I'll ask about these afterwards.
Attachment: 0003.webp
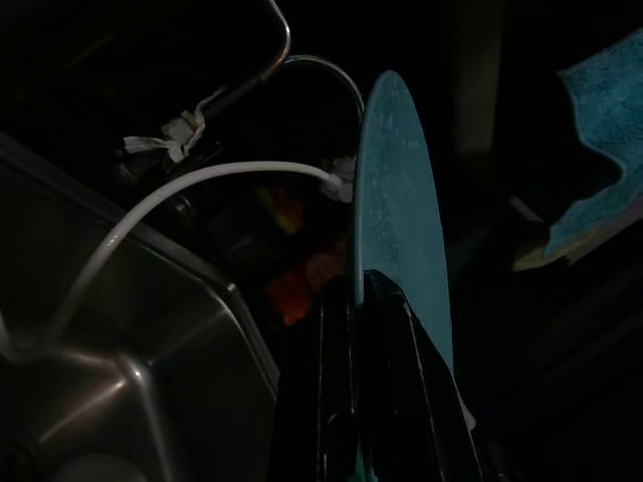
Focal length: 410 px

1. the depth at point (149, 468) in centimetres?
About 49.3 centimetres.
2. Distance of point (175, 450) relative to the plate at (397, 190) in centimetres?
About 49.8 centimetres.
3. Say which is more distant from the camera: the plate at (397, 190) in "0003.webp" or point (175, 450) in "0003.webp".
Point (175, 450) in "0003.webp".
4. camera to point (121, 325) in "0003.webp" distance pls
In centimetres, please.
About 52.0 centimetres.
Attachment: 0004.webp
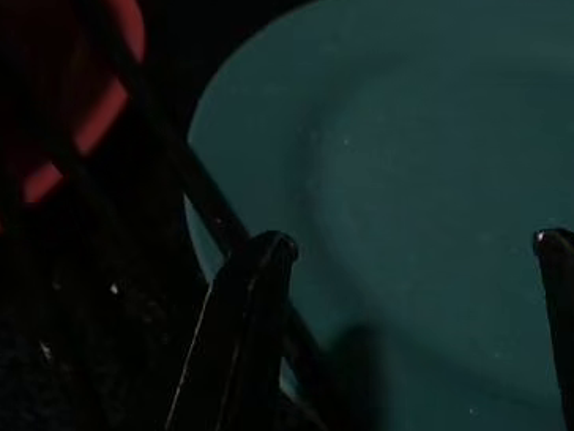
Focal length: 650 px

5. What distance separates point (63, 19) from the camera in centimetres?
About 22.0 centimetres.
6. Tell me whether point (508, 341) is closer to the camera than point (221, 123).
Yes.
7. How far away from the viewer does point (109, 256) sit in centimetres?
About 16.4 centimetres.
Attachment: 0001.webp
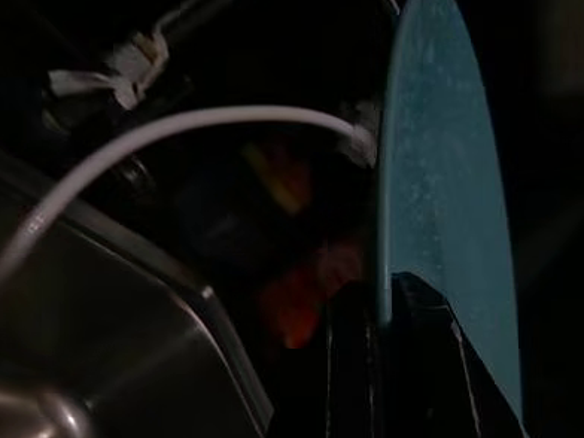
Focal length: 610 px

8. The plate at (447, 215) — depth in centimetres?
About 20.6 centimetres.
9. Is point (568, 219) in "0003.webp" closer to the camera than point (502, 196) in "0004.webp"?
No.
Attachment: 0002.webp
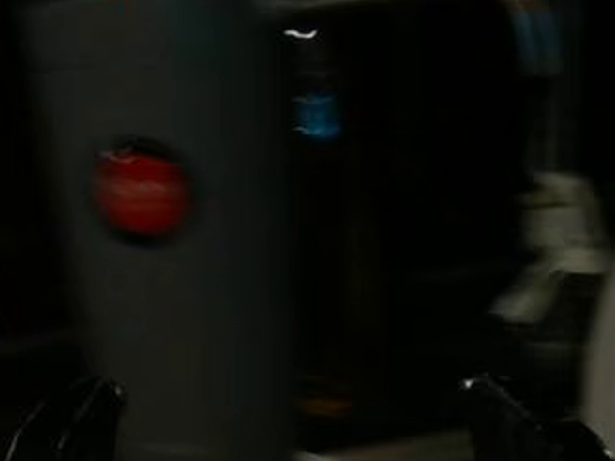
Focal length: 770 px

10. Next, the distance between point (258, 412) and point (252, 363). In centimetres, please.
About 2.7 centimetres.
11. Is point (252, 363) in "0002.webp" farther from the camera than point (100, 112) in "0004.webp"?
Yes.
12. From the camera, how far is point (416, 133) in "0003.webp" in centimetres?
About 21.1 centimetres.
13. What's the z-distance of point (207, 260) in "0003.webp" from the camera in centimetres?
About 57.6 centimetres.
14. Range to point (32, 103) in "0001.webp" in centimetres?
About 45.4 centimetres.
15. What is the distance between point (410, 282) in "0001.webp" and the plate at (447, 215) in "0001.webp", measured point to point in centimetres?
About 11.8 centimetres.
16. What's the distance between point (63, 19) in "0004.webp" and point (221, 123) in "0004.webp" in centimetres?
About 8.1 centimetres.
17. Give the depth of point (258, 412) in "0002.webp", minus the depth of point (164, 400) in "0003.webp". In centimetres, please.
-17.3 centimetres.
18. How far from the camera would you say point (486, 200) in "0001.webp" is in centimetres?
About 23.7 centimetres.
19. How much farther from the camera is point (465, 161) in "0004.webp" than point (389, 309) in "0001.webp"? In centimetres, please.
10.0 centimetres.
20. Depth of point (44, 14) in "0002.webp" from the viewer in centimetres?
About 31.9 centimetres.
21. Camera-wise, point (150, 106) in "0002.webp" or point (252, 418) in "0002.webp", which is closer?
Point (150, 106) in "0002.webp".
